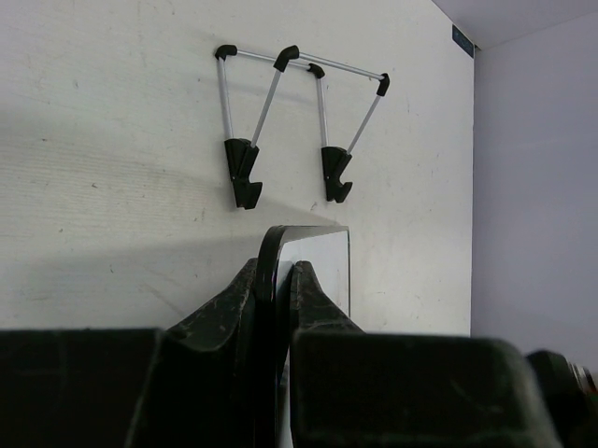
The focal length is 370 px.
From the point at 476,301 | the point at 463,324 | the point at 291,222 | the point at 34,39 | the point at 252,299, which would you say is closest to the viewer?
the point at 252,299

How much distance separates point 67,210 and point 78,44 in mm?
134

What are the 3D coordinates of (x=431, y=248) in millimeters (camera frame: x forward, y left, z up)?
(680, -259, -39)

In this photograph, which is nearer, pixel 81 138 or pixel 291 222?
pixel 81 138

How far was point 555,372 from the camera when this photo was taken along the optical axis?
15.6cm

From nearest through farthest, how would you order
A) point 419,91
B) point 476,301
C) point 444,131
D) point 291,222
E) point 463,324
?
point 291,222
point 419,91
point 444,131
point 463,324
point 476,301

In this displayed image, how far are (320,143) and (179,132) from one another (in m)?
0.197

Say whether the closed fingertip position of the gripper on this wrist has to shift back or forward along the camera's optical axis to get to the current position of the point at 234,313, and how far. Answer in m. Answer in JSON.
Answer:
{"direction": "back", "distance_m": 0.060}

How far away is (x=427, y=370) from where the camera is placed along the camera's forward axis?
32 mm

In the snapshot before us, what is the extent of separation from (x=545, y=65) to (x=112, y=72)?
2.782 feet

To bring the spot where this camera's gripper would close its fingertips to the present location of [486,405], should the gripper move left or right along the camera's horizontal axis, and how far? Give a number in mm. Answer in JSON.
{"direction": "right", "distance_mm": 22}

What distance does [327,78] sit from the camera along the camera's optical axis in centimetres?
48.9

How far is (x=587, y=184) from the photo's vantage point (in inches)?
27.62

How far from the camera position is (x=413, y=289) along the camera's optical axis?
0.637 metres

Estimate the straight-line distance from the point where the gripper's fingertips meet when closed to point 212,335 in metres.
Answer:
0.076

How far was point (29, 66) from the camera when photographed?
10.57 inches

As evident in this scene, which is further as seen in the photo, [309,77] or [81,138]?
[309,77]

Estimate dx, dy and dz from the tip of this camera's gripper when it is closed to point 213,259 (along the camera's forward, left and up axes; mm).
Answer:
(223, 74, -15)

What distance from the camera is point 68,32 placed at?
0.285m

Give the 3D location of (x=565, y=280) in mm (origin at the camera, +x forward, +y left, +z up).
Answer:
(720, -544, -105)

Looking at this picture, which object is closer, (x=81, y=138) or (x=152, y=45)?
(x=81, y=138)

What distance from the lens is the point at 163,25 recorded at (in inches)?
13.27

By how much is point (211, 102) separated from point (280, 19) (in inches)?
5.98

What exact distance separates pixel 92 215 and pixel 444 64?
70.4 cm

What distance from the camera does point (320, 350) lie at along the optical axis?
0.039 metres

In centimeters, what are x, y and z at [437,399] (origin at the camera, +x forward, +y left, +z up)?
(3.1, -1.2, -1.5)

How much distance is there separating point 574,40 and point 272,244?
915 mm
